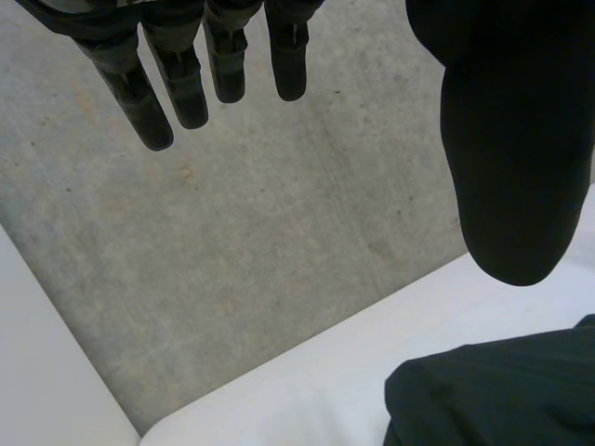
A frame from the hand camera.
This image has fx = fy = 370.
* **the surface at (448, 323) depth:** 62cm
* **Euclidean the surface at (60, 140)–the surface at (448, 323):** 74cm
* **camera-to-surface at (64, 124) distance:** 63cm
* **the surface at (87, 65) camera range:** 62cm
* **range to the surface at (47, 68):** 61cm
